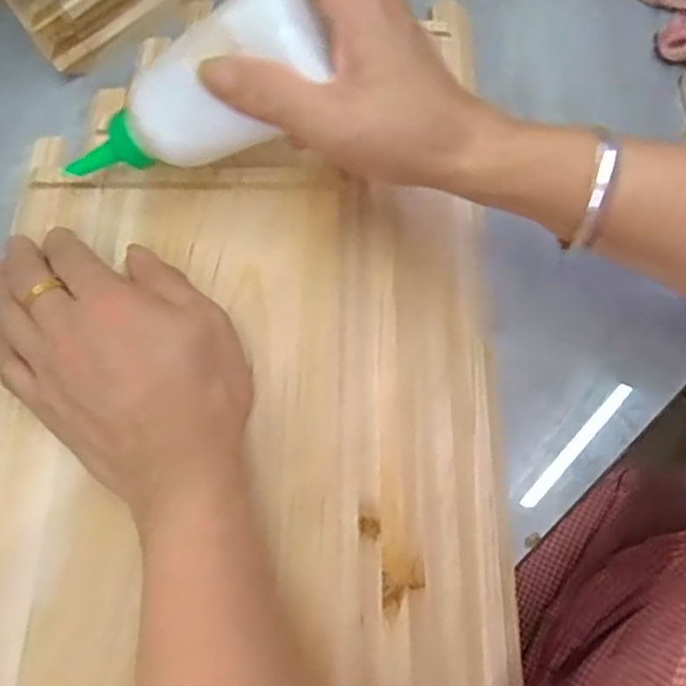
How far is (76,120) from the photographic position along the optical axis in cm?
48.5

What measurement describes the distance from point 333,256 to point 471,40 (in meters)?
0.216

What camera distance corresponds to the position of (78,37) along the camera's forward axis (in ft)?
1.538

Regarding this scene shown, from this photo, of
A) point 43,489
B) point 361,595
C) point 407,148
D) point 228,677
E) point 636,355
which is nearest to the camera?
point 228,677

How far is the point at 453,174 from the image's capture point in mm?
303

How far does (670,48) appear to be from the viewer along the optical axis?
446mm

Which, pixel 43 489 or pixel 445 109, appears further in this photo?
pixel 43 489

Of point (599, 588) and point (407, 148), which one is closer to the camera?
point (407, 148)

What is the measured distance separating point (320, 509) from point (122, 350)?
11.7cm

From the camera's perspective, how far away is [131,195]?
38.3 centimetres

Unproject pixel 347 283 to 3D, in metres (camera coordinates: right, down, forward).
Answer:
(0.003, -0.031, 0.363)

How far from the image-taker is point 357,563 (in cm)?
33.1

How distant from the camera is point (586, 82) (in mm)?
467

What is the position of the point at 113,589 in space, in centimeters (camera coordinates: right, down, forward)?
(-11.7, 12.6, 36.5)

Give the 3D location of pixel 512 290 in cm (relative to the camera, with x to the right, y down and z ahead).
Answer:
(10.3, -3.2, 41.4)

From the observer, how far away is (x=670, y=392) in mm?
397

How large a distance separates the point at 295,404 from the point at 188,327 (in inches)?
2.57

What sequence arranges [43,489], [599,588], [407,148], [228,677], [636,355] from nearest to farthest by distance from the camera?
1. [228,677]
2. [407,148]
3. [43,489]
4. [636,355]
5. [599,588]

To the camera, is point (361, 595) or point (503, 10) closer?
point (361, 595)

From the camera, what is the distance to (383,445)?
355 millimetres

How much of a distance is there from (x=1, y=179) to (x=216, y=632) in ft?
1.191

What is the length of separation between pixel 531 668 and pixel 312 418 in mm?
263

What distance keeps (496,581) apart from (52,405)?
24.2 cm
